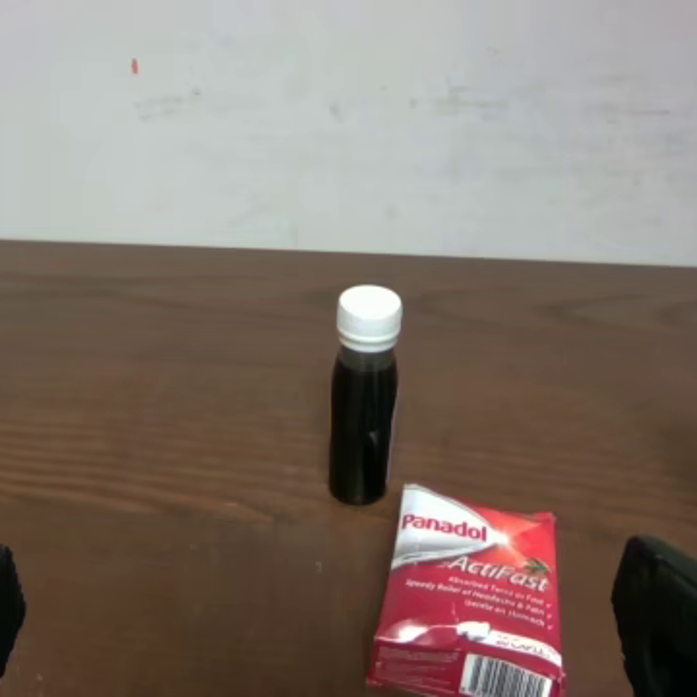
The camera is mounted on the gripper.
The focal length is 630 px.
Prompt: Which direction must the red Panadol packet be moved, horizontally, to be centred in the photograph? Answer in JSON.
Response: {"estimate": "left"}

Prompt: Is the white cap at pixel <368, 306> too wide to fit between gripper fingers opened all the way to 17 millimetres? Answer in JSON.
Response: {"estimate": true}

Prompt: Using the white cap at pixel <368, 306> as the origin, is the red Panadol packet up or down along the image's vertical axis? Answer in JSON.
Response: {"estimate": "down"}

